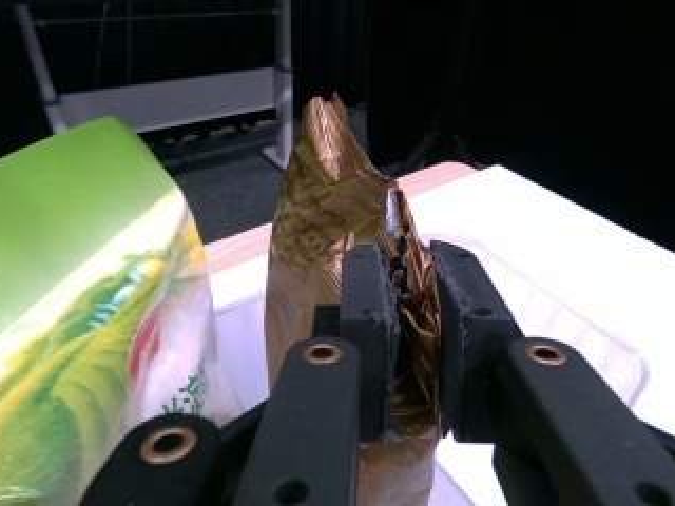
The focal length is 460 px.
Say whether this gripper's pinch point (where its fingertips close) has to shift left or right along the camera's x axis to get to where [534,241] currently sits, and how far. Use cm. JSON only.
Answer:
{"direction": "right", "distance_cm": 16.0}

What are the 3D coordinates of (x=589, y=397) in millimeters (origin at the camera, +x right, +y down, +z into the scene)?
(34, 19, 59)

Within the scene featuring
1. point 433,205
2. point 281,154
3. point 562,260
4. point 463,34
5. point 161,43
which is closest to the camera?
point 562,260

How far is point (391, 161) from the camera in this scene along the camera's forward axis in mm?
1572

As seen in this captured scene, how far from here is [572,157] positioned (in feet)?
4.09

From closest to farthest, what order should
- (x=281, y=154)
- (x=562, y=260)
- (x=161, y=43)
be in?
(x=562, y=260)
(x=161, y=43)
(x=281, y=154)

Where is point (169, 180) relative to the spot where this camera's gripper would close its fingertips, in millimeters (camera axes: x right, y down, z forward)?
(-75, -33, 51)

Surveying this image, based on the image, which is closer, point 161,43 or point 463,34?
point 463,34

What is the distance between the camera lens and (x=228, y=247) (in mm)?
405

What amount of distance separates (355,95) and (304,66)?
32.1 centimetres

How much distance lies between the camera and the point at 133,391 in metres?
0.10

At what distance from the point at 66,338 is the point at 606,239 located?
1.438 feet

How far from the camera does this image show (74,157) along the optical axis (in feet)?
0.43

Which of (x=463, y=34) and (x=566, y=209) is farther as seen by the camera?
(x=463, y=34)

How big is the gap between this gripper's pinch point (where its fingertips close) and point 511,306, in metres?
0.14

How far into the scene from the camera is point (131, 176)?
5.80 inches

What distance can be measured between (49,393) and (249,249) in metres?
0.33

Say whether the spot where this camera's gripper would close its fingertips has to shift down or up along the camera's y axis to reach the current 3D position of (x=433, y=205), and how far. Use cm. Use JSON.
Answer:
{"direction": "up", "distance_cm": 5.3}

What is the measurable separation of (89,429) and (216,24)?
5.761 feet

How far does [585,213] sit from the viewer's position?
1.442ft

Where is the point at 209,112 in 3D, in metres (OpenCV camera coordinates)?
(-0.433, -0.480, 1.591)

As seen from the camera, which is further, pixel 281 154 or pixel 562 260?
pixel 281 154

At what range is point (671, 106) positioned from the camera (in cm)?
101.6

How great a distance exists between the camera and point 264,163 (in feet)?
6.05

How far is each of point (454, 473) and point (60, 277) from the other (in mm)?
210

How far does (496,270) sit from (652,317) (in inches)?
7.35

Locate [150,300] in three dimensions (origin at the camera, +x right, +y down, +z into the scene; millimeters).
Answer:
(-44, 11, 111)
